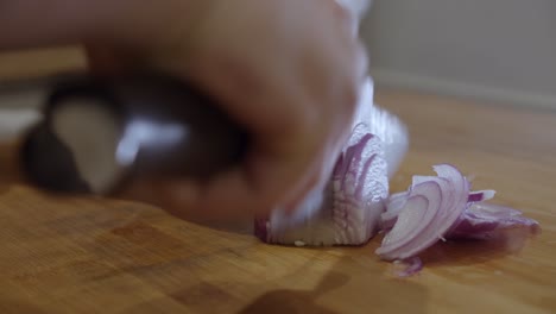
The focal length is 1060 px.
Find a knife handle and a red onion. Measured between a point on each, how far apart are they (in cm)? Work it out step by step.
Knife handle: pixel (127, 134), depth ≈ 27.9 cm
Red onion: pixel (347, 186), depth ≈ 41.7 cm
Offset across the image ≈ 6.9 cm
Depth offset = 41.7 − 27.9 = 13.8 cm
Straight-line distance = √(offset across the image² + depth offset²) = √(6.9² + 13.8²) = 15.4 cm
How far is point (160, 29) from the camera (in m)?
0.28
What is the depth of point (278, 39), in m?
0.28
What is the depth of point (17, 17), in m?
0.28
